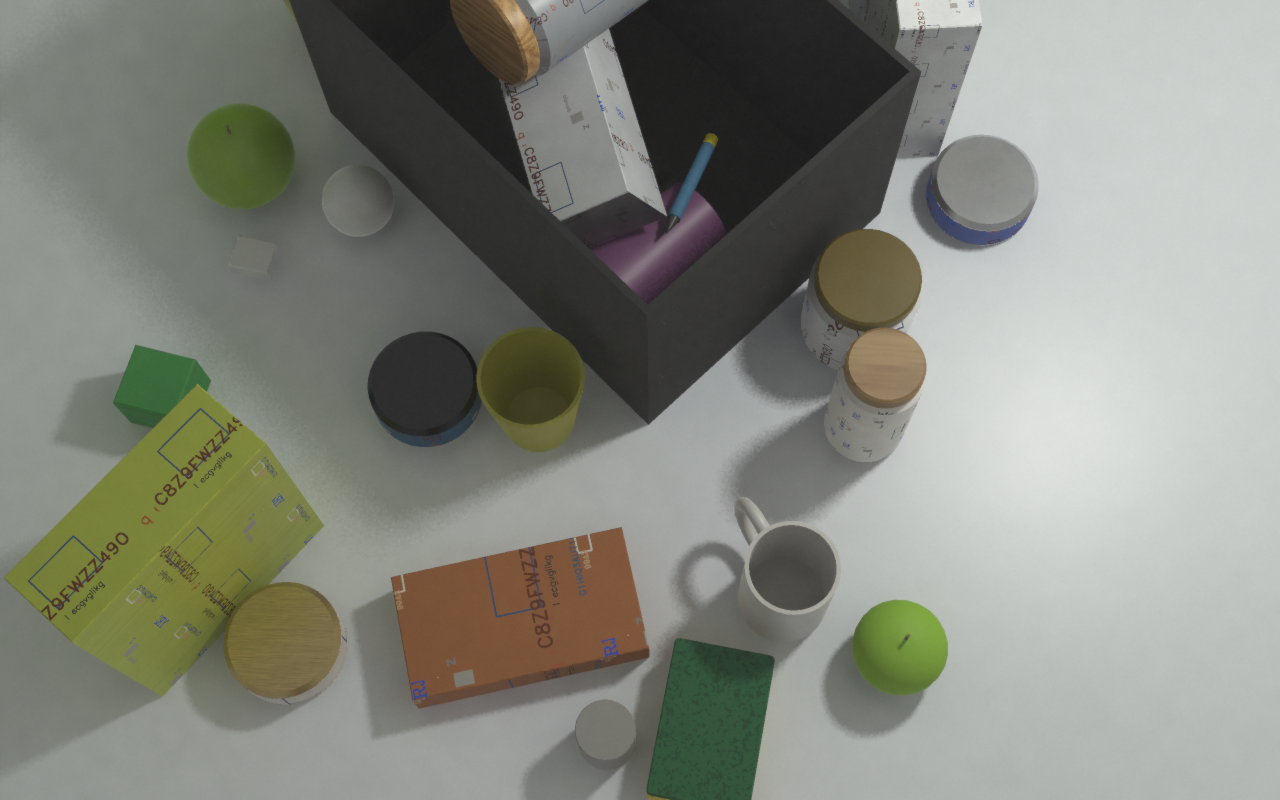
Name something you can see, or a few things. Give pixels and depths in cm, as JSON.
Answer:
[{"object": "can", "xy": [285, 643], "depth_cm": 119.4}, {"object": "jar", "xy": [875, 394], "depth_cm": 114.7}]

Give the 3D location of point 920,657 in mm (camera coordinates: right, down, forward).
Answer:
(196, 180, 1162)

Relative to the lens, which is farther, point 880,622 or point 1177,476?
point 1177,476

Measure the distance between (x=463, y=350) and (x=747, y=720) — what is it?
352 millimetres

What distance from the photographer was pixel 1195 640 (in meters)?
1.225

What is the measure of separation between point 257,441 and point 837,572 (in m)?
0.401

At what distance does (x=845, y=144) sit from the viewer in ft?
3.701

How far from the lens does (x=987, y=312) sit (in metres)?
1.314

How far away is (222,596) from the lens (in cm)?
118.3

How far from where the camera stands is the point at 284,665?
1189mm

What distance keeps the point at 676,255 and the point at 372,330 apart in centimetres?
25.2

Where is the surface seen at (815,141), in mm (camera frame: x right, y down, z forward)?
(140, -207, 1329)

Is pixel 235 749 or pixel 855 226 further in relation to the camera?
pixel 855 226

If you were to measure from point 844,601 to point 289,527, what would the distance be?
41.1cm

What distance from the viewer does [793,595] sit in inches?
48.62

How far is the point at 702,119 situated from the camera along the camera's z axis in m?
1.370

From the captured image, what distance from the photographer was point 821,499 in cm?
126.4

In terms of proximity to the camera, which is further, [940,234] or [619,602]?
[940,234]
